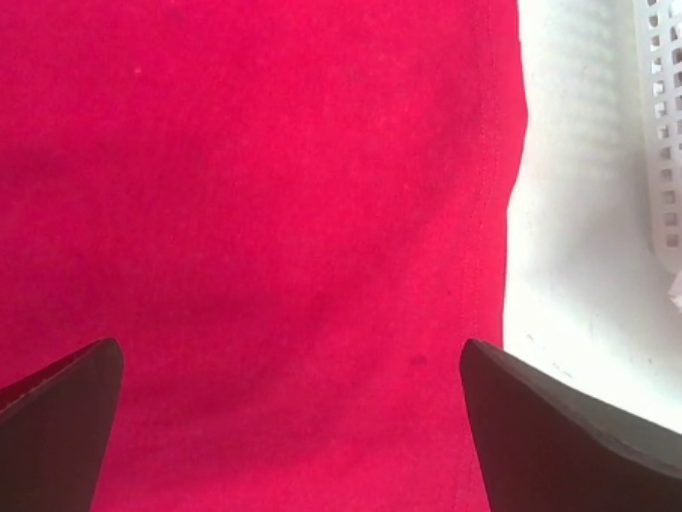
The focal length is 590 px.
### What's the camera depth reading for the spot at pixel column 617, row 471? Tell me briefly.
Estimated at 8.1 cm.

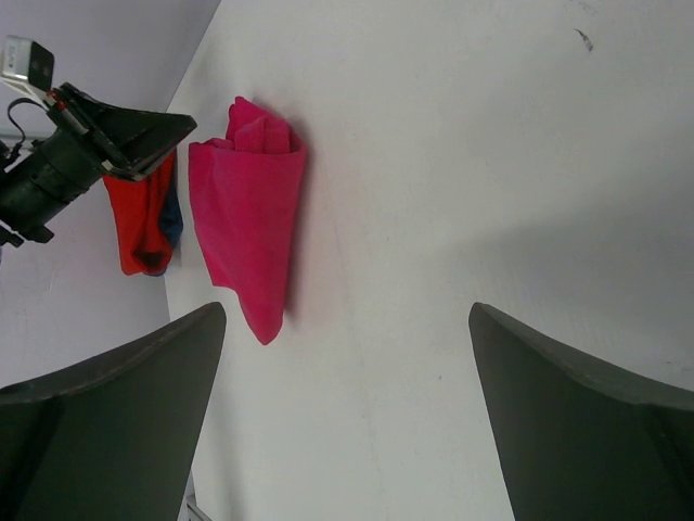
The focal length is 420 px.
### What's the camera depth reading for the spot at pixel column 369, row 63? Tell me briefly.
Estimated at 30.0 cm.

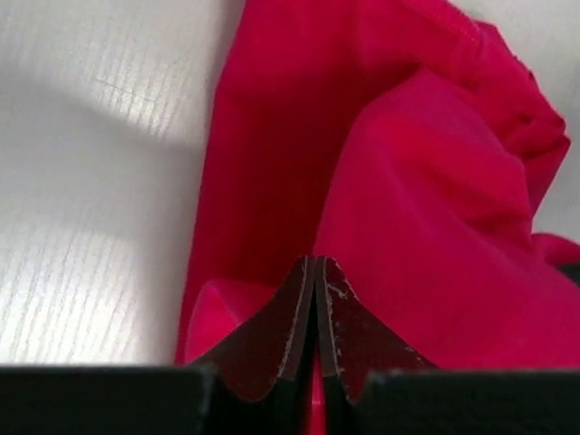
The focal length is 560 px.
### What's the camera depth reading for the spot at pixel column 302, row 58? Tell me briefly.
Estimated at 21.9 cm.

